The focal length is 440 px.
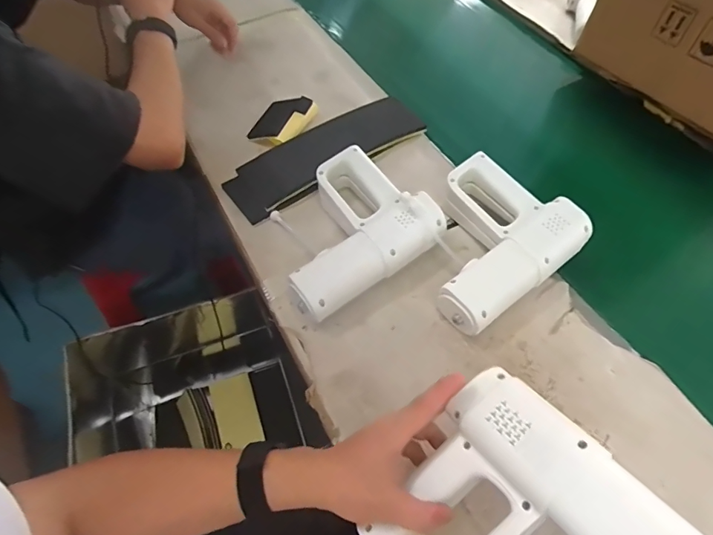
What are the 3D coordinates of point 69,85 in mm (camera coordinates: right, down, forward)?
(-298, -189, 457)

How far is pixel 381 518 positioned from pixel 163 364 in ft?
2.79

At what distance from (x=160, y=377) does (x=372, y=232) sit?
0.81 metres

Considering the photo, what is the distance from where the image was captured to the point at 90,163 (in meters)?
0.62

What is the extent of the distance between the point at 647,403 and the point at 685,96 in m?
0.49

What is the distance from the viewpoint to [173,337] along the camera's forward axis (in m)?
1.01

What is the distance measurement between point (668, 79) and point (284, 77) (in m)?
0.65

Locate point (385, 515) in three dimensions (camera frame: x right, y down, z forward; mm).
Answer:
(23, 200, 356)

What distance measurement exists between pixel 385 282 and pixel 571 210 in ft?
0.81

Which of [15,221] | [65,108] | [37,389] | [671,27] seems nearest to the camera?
[65,108]

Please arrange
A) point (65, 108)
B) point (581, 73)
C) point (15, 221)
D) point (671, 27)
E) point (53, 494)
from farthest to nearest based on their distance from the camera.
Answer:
point (581, 73) > point (15, 221) > point (671, 27) > point (65, 108) > point (53, 494)

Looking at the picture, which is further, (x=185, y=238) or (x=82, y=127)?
(x=185, y=238)

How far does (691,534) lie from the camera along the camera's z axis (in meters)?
0.28

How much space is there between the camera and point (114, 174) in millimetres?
666

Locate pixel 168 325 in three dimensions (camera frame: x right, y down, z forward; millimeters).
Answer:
(-414, 127, 968)

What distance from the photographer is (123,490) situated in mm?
341

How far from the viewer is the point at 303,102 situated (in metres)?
0.74

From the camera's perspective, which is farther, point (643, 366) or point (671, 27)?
point (671, 27)

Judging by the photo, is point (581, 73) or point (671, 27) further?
point (581, 73)

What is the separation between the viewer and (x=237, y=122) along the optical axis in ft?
2.36

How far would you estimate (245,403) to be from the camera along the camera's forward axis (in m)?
1.22

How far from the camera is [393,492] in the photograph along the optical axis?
355 mm

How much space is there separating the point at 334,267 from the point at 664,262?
2.417 feet
